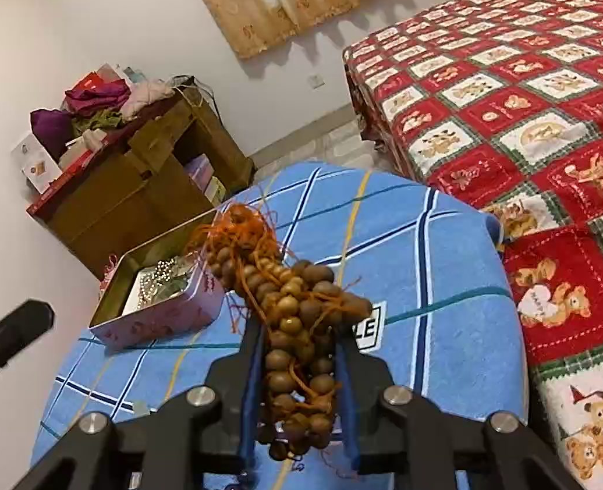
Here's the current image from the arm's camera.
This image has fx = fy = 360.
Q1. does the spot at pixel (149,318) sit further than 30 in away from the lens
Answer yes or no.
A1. No

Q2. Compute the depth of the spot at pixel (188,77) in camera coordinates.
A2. It's roughly 1947 mm from the lens.

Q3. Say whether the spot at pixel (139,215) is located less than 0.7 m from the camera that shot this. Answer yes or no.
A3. No

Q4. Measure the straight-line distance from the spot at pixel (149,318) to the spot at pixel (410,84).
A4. About 557 mm, straight-line.

